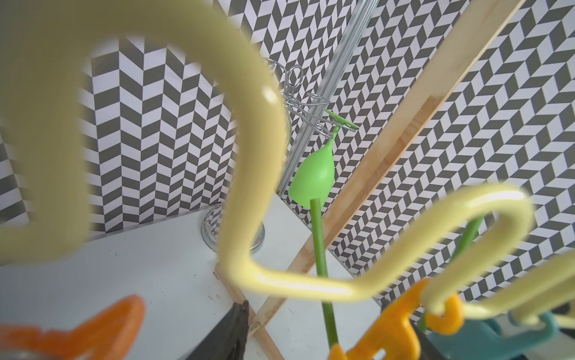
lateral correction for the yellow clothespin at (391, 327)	right
